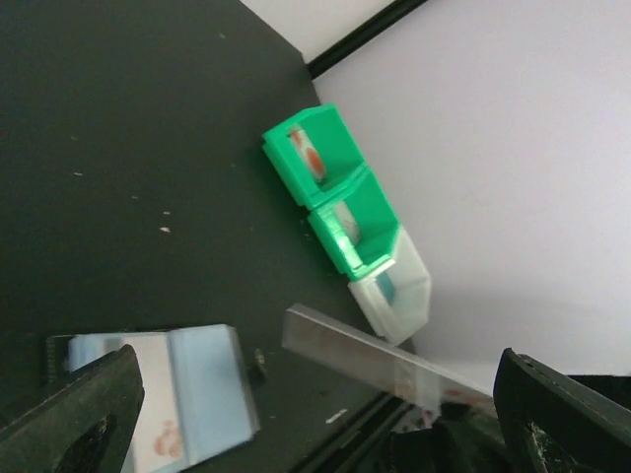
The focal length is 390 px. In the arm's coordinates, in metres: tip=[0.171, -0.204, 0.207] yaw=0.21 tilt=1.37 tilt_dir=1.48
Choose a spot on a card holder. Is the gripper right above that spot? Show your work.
Card holder: at (207, 384)
Going straight down, the gripper lands: left of the image
Offset right in the image: about 0.114 m
Offset up in the image: about 0.083 m
Image right, in the arm's axes = (cos(yaw), sin(yaw)) = (cos(0.21), sin(0.21)) = (0.978, 0.208)
Image up, in the arm's axes = (-sin(yaw), cos(yaw)) = (-0.208, 0.978)
Move = offset right * image right + offset up * image up = 0.114 * (0.978, 0.208) + 0.083 * (-0.208, 0.978) = (0.094, 0.105) m
Goal = tip + move = (0.171, -0.204) + (0.094, 0.105) = (0.265, -0.099) m
Distance to move = sqrt(0.094^2 + 0.105^2) = 0.141 m
Lined up (within 0.02 m)? 0.141 >= 0.02, so no
